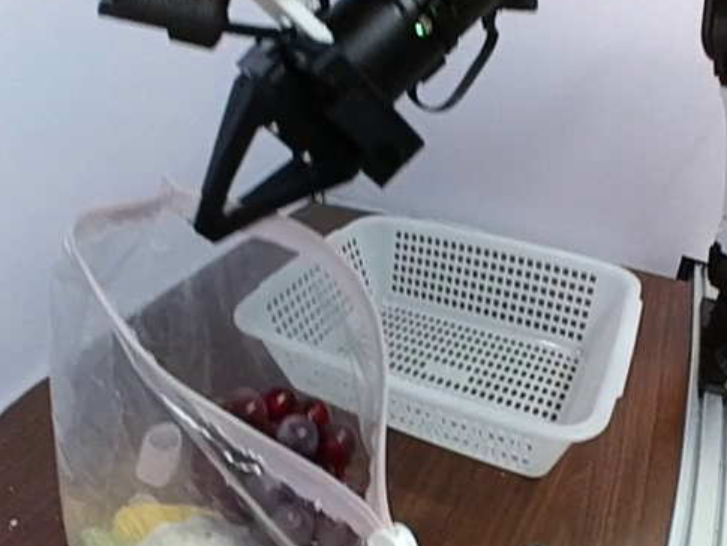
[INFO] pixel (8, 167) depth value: 20 inches
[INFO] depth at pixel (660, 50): 23 inches
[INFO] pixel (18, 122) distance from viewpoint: 20 inches
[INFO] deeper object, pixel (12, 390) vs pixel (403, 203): Pixel (403, 203)
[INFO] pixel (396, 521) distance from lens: 15 inches
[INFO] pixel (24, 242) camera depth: 21 inches
